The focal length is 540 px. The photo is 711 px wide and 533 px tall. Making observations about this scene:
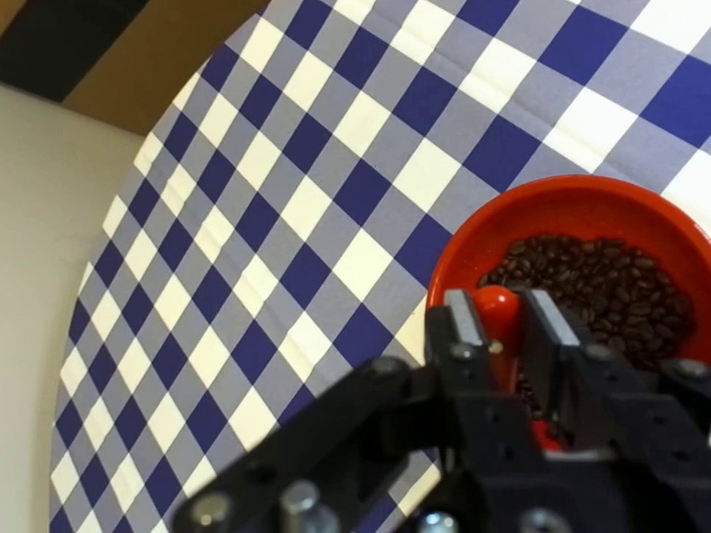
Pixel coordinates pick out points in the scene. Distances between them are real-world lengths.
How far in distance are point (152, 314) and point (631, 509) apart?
55.8 cm

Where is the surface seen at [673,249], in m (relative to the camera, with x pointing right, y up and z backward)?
(0.172, 0.009, -0.283)

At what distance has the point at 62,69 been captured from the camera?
102.3cm

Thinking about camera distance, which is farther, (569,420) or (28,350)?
(28,350)

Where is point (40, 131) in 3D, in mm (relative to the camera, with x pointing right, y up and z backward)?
(-578, 249, -1046)

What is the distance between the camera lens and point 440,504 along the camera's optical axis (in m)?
0.086

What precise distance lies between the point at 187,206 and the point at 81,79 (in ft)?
2.171

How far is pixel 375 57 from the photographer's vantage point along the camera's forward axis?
449mm

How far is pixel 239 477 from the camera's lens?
0.090 metres

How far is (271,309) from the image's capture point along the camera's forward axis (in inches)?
18.98

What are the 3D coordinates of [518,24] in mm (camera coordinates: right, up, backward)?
(115, 171, -377)

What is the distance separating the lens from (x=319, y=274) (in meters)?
0.455

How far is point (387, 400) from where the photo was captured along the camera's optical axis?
110mm

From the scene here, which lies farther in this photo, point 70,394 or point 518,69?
point 70,394

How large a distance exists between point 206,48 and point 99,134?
0.944ft

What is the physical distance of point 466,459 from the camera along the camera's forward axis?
0.290 feet

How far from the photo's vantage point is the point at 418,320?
1.291ft

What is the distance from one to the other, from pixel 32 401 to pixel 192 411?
394mm

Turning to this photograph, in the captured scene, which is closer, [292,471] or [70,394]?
[292,471]

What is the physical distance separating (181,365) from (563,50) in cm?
43.4

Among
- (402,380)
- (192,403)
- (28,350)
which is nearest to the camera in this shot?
(402,380)

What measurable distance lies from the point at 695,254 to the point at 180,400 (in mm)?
455

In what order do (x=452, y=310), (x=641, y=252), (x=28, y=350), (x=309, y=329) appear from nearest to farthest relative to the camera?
(x=452, y=310) → (x=641, y=252) → (x=309, y=329) → (x=28, y=350)
